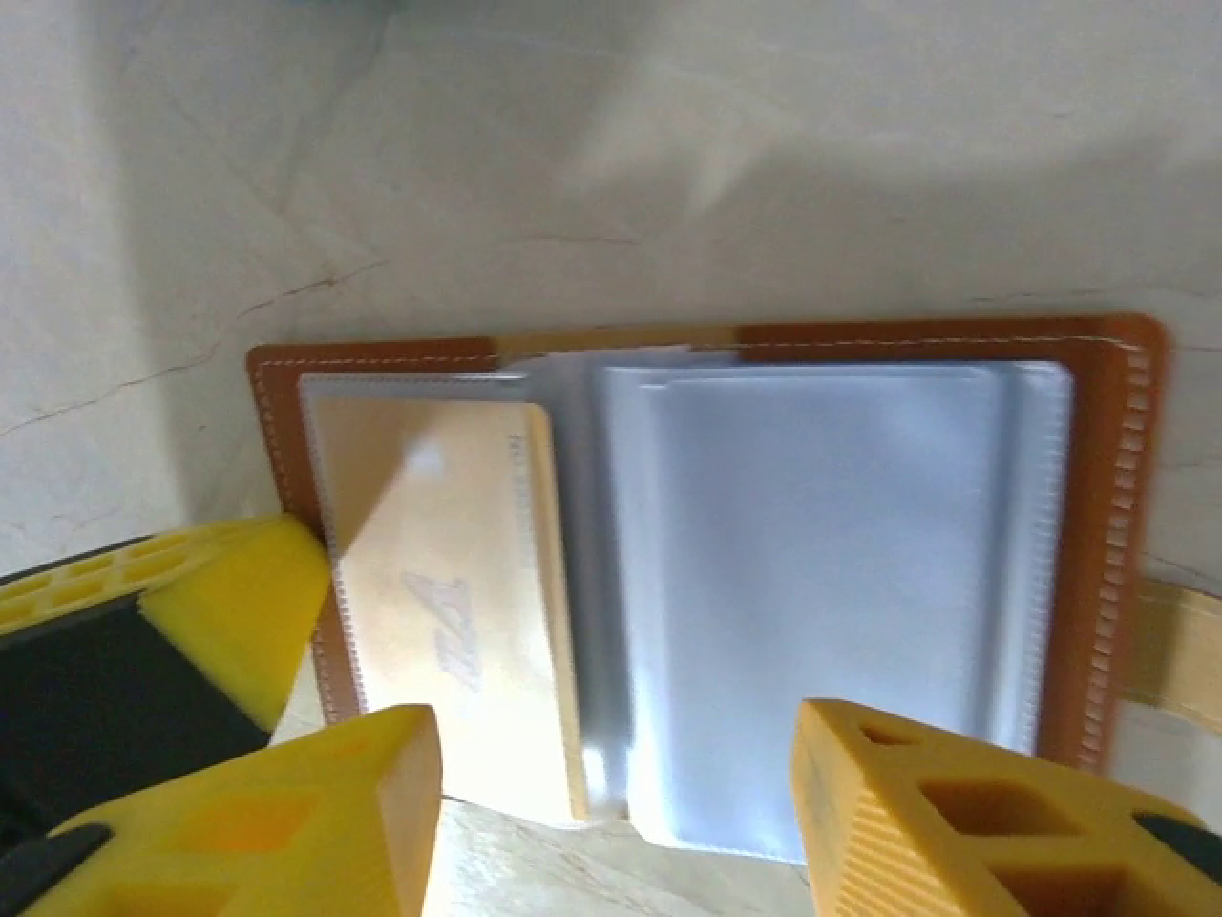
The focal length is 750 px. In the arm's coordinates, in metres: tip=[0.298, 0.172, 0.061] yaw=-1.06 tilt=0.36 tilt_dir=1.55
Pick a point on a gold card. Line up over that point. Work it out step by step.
Gold card: pixel (440, 488)
Going straight down, the gripper lands at: (686, 598)
Gap right in the image ~ -0.046 m
Gap up in the image ~ 0.016 m
Image right, in the arm's axes = (cos(yaw), sin(yaw)) = (cos(-1.06), sin(-1.06)) = (0.489, -0.872)
Image up, in the arm's axes = (-sin(yaw), cos(yaw)) = (0.872, 0.489)
Move = gap right * image right + gap up * image up = -0.046 * (0.489, -0.872) + 0.016 * (0.872, 0.489) = (-0.009, 0.048) m
Target = tip + move = (0.298, 0.172) + (-0.009, 0.048) = (0.289, 0.220) m
Length of the move = sqrt((-0.009)**2 + 0.048**2) = 0.049 m
Lined up before moving (within 0.02 m)? 0.049 >= 0.02, so no
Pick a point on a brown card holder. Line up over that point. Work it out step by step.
Brown card holder: pixel (1114, 354)
Going straight down, the gripper lands at: (686, 598)
Gap right in the image ~ 0.060 m
Gap up in the image ~ 0.043 m
Image right, in the arm's axes = (cos(yaw), sin(yaw)) = (cos(-1.06), sin(-1.06)) = (0.489, -0.872)
Image up, in the arm's axes = (-sin(yaw), cos(yaw)) = (0.872, 0.489)
Move = gap right * image right + gap up * image up = 0.060 * (0.489, -0.872) + 0.043 * (0.872, 0.489) = (0.067, -0.031) m
Target = tip + move = (0.298, 0.172) + (0.067, -0.031) = (0.365, 0.141) m
Length of the move = sqrt(0.067**2 + (-0.031)**2) = 0.074 m
Lined up before moving (within 0.02 m)? 0.074 >= 0.02, so no
